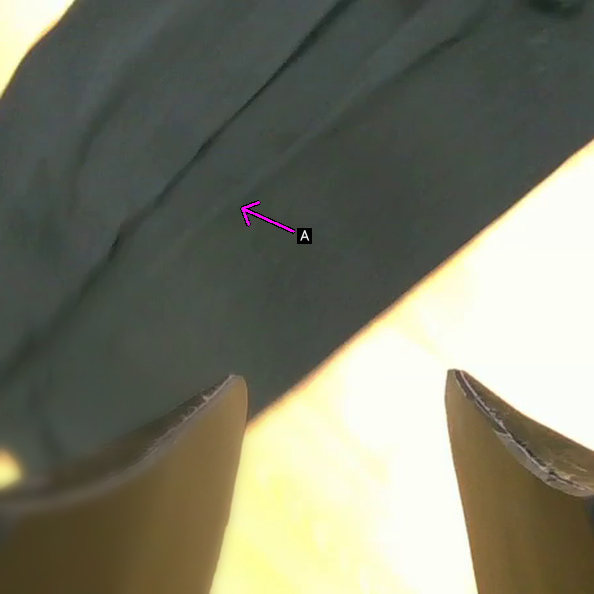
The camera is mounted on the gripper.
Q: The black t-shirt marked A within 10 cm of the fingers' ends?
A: no
